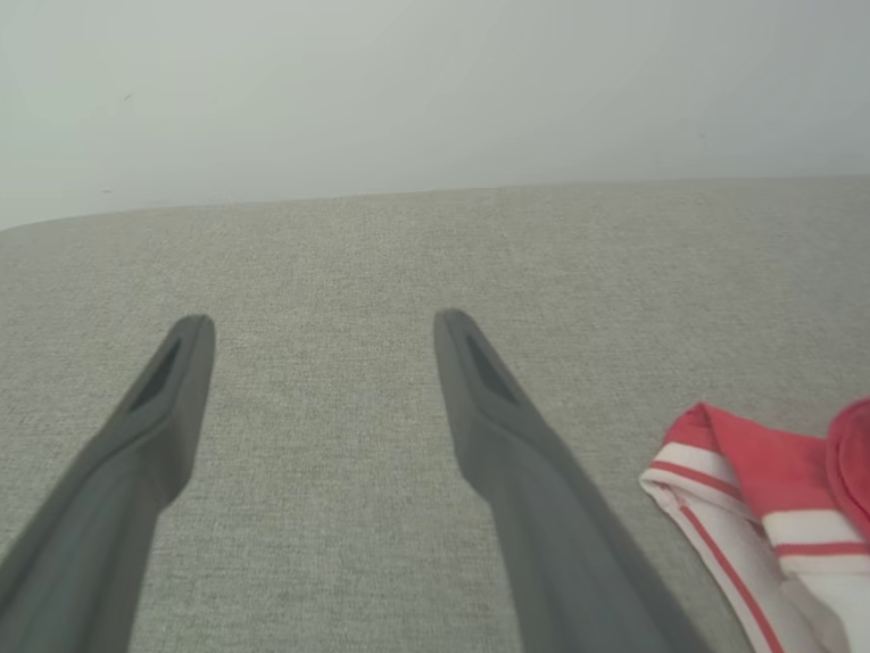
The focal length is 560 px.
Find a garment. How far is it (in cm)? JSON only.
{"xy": [734, 478], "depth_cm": 18.4}
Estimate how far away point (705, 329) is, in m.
0.265
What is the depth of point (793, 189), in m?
0.393
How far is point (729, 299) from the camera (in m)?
0.281
